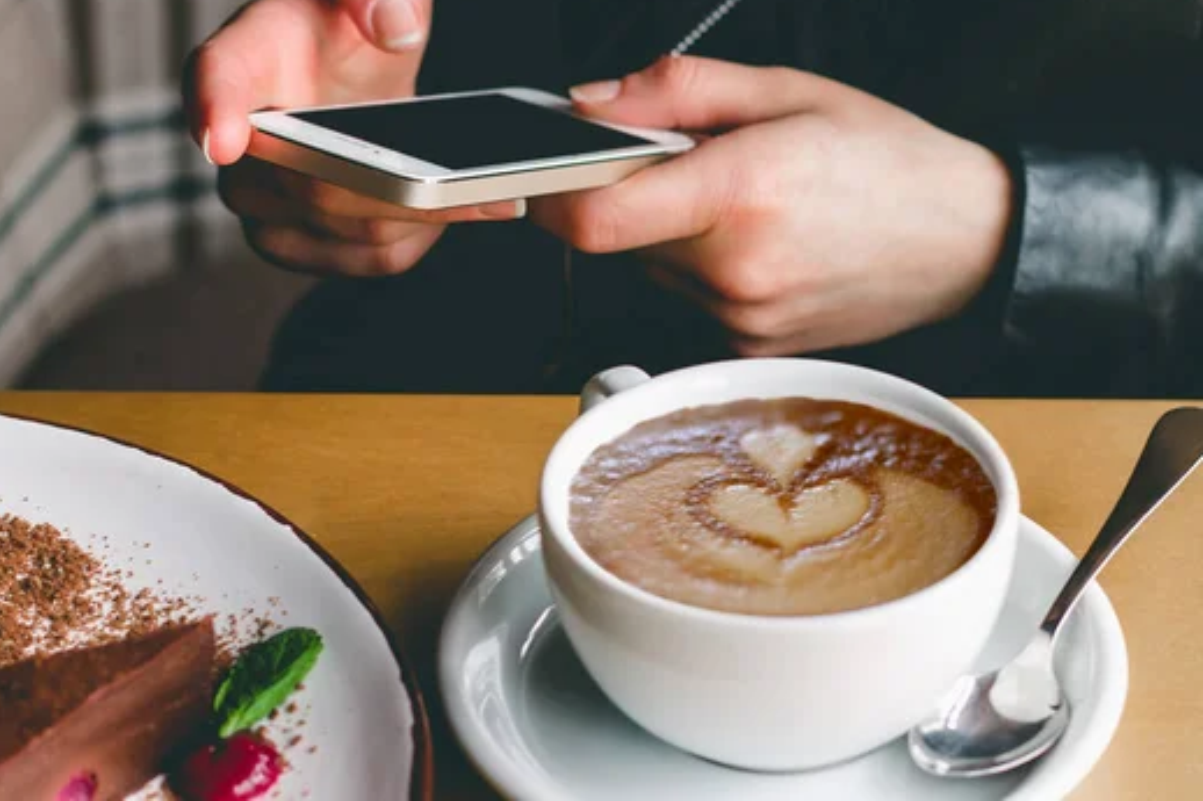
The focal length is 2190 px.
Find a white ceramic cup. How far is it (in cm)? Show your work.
Location: (762, 653)
Edges: (544, 537), (976, 648)
Size in pixels = sqrt((976 - 544)**2 + (648 - 537)**2) = 446 px
Physical size ~ 8.9 cm
Depth = focal length * physical size / size in pixels = 2190 * 8.9 / 446 = 43.7 cm
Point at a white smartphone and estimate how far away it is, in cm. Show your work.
Location: (460, 145)
Edges: (251, 145), (693, 145)
Size in pixels = 693 - 251 = 442 px
Physical size ~ 12.4 cm
Depth = focal length * physical size / size in pixels = 2190 * 12.4 / 442 = 61.4 cm
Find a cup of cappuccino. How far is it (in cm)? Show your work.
Location: (776, 556)
Edges: (544, 537), (1009, 569)
Size in pixels = sqrt((1009 - 544)**2 + (569 - 537)**2) = 466 px
Physical size ~ 9.6 cm
Depth = focal length * physical size / size in pixels = 2190 * 9.6 / 466 = 45.1 cm
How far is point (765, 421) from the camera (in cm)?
49.8
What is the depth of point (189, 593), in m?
0.515
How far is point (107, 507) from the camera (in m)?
0.546
